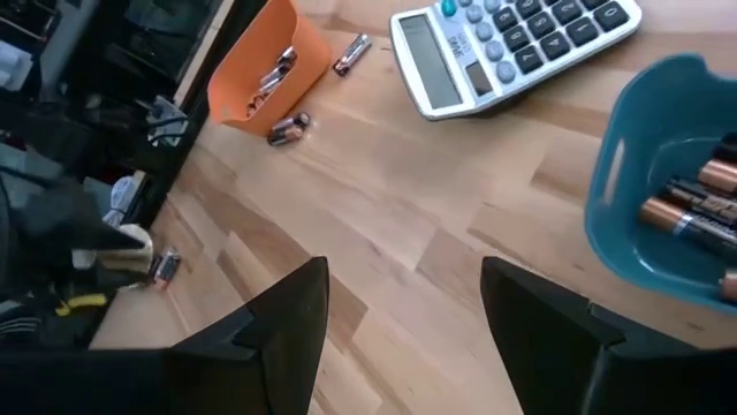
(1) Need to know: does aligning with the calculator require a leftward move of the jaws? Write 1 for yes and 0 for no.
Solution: 0
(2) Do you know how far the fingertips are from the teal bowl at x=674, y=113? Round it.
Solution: 17 centimetres
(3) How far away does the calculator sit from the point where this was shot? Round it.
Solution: 27 centimetres
